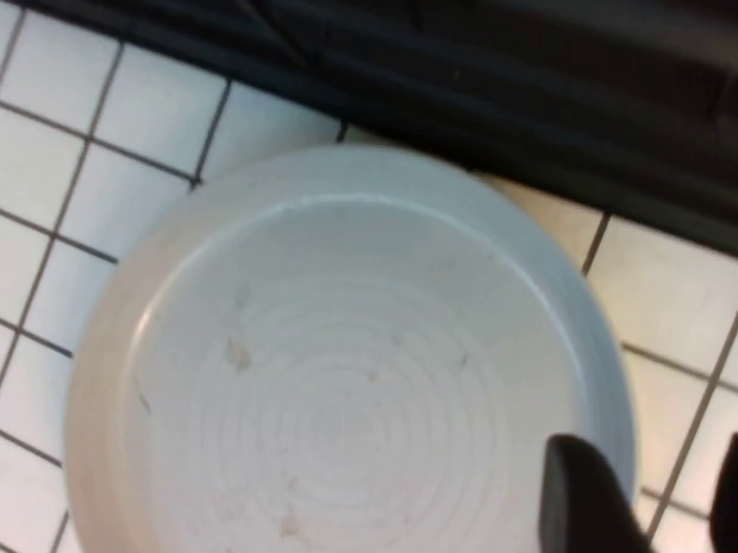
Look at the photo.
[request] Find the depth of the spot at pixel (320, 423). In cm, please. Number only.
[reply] 26.2
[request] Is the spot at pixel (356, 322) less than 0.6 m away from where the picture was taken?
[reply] yep
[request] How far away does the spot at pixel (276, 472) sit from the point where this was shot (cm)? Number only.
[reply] 26.5
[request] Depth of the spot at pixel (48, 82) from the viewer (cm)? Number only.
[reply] 30.2
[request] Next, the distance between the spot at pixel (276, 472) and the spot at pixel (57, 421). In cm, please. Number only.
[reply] 9.9
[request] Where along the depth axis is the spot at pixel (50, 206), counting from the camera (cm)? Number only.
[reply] 30.0
